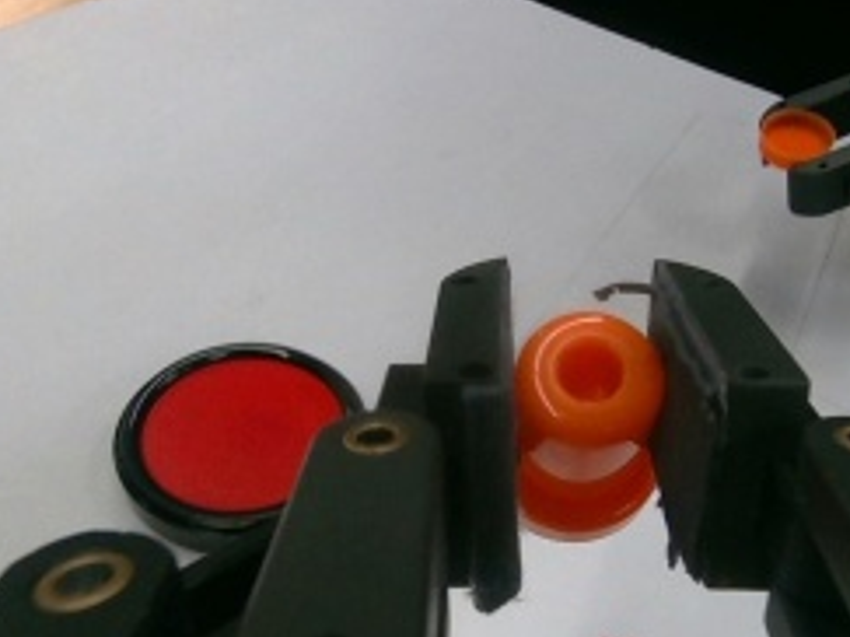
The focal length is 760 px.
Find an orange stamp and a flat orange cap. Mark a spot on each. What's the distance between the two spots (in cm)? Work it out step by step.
Orange stamp: at (589, 400), depth ≈ 9.9 cm
Flat orange cap: at (795, 138), depth ≈ 28.2 cm
Difference in the image plane ≈ 13.5 cm
Depth difference = 28.2 - 9.9 = 18.3 cm
Total distance = √(difference in the image plane² + depth difference²) = √(13.5² + 18.3²) = 22.7 cm
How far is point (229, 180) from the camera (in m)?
0.312
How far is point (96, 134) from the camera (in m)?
0.318
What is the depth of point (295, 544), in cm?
6.0
